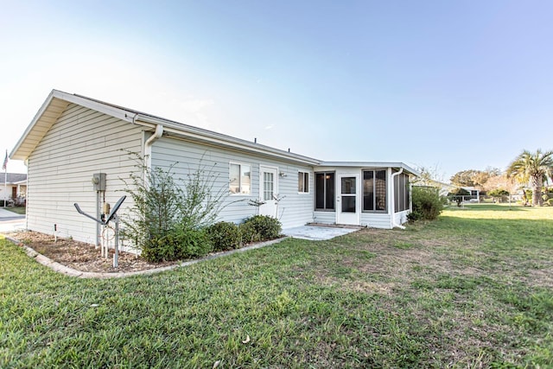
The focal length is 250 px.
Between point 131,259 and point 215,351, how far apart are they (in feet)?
12.5

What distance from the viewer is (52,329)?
7.62ft

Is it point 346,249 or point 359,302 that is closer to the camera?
point 359,302

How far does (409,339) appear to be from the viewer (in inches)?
88.7

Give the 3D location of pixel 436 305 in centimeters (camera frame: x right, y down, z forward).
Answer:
(186, 140, 295)

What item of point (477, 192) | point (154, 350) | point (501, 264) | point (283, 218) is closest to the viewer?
point (154, 350)

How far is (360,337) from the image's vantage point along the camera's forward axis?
2279mm

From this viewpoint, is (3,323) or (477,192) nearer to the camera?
(3,323)

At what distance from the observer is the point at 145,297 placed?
3.05 metres

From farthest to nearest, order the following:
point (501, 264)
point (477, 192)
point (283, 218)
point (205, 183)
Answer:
point (477, 192) > point (283, 218) > point (205, 183) > point (501, 264)

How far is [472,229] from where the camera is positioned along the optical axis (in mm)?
9398

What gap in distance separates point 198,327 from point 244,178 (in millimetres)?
5508

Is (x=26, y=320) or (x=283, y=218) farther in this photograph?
(x=283, y=218)

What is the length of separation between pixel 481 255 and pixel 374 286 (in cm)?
360

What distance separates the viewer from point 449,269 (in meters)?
4.47

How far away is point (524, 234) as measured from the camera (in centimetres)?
805

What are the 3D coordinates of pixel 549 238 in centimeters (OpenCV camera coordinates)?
(783, 156, 727)

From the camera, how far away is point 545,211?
17188 millimetres

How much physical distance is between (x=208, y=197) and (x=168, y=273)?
2704 millimetres

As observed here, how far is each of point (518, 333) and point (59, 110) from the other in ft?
33.8

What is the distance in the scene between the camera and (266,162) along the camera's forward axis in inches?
333

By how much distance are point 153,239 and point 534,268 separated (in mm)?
6899

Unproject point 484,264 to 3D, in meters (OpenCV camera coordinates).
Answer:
(3.86, 1.49, 4.71)
